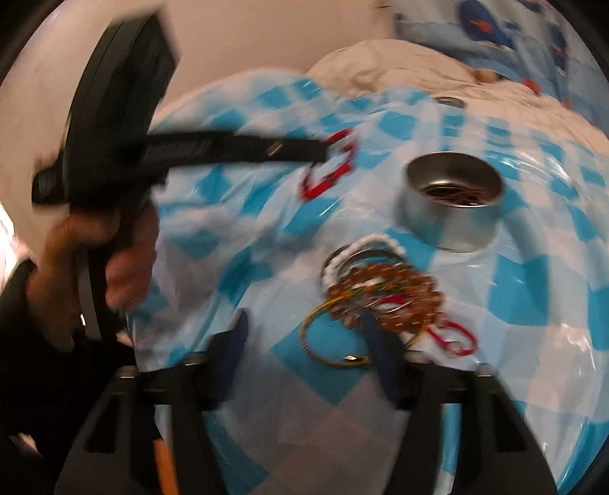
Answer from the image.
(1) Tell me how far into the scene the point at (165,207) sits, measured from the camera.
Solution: 286 millimetres
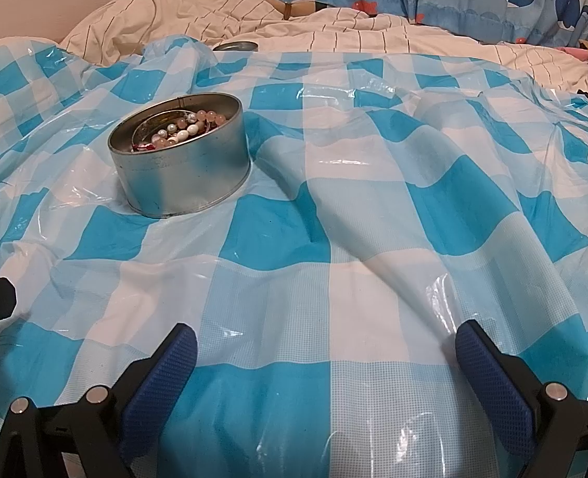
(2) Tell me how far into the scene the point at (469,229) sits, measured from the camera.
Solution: 140 millimetres
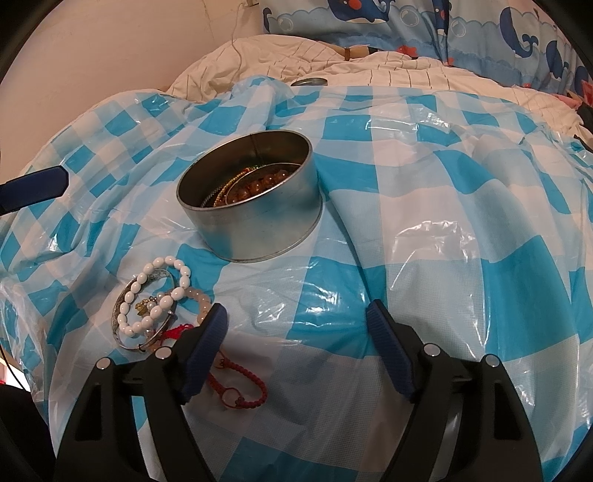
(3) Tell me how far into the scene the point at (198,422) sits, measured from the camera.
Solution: 78 millimetres
